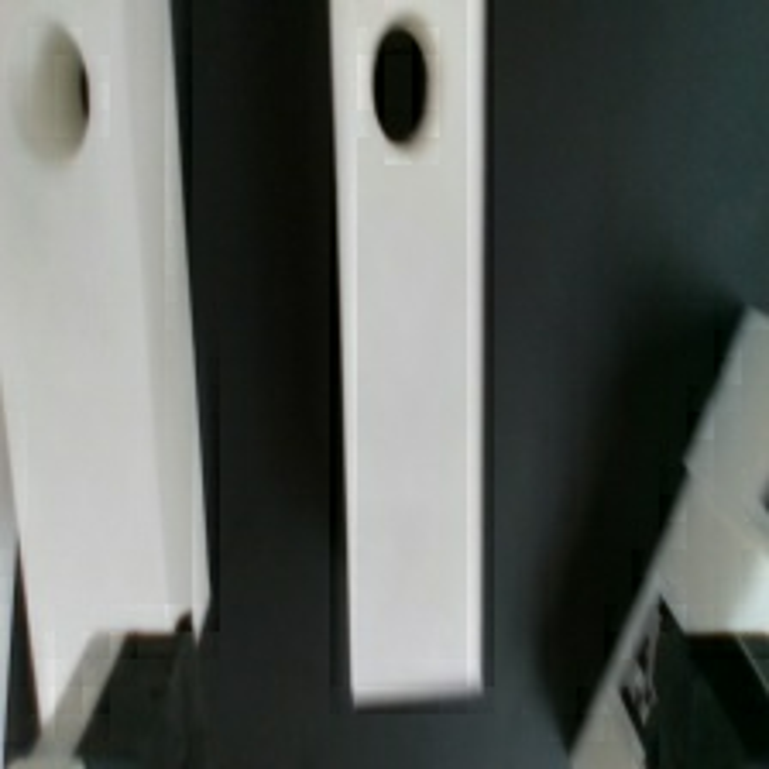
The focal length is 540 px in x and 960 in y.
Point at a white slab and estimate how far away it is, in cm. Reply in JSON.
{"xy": [413, 214], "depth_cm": 11.3}
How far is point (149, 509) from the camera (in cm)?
11.9
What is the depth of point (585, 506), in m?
0.16
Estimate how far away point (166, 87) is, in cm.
12.8
